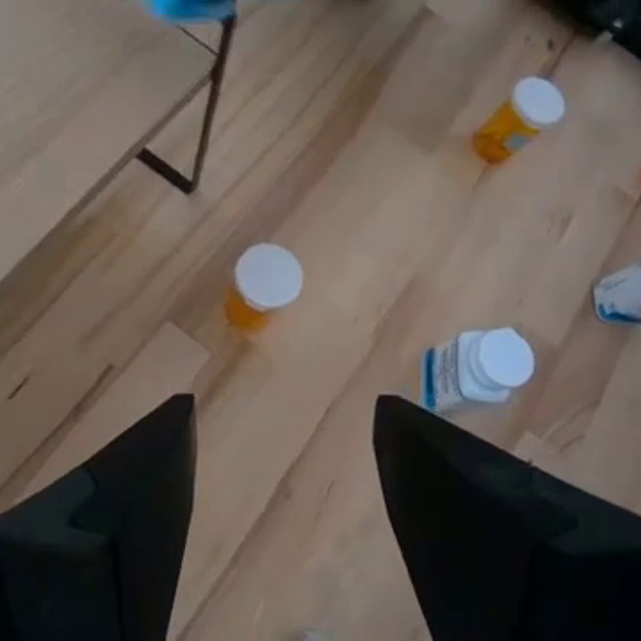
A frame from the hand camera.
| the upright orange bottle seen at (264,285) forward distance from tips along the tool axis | 26.5 cm. |
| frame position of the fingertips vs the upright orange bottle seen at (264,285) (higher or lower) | Lower. |
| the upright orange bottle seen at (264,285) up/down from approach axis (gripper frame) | 4.8 cm down. |
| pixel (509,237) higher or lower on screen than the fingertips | Higher. |
